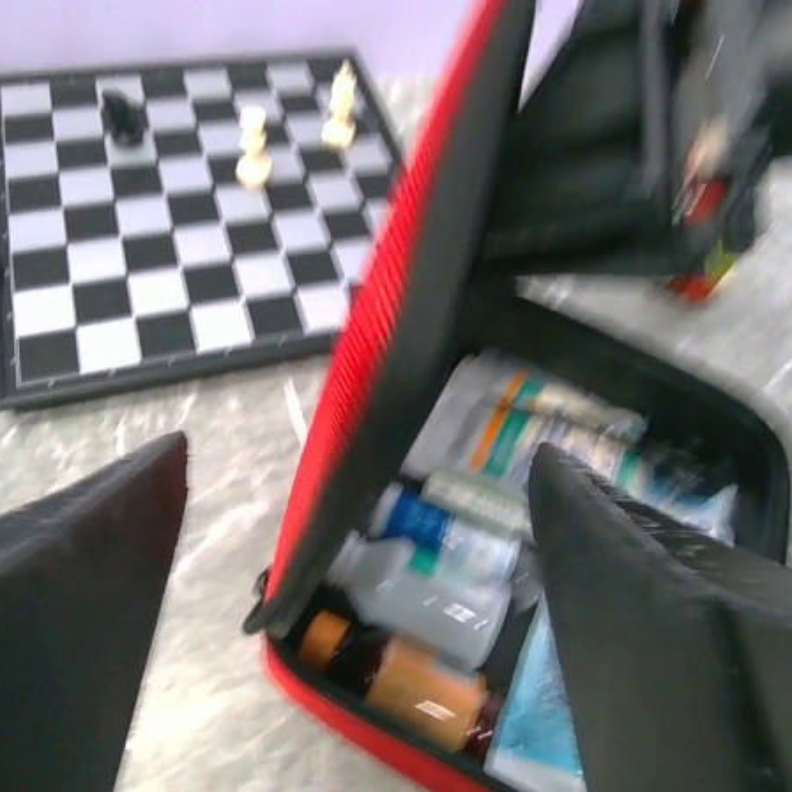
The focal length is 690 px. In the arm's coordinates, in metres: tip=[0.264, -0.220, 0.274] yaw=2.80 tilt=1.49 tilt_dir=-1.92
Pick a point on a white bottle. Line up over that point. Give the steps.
White bottle: at (448, 616)
Where the gripper would land: (302, 654)
Gap right in the picture ≈ 0.072 m
Gap up in the picture ≈ 0.028 m
Picture right, in the arm's axes = (cos(yaw), sin(yaw)) = (cos(2.80), sin(2.80)) = (-0.942, 0.335)
Picture up, in the arm's axes = (-sin(yaw), cos(yaw)) = (-0.335, -0.942)
Move = gap right × picture right + gap up × picture up = 0.072 × (-0.942, 0.335) + 0.028 × (-0.335, -0.942) = (-0.077, -0.002) m
New position = tip + move = (0.264, -0.220) + (-0.077, -0.002) = (0.187, -0.222) m
Length of the move = √((-0.077)² + (-0.002)²) = 0.077 m
Lined up already (within 0.02 m)? 0.077 ≥ 0.02, so no
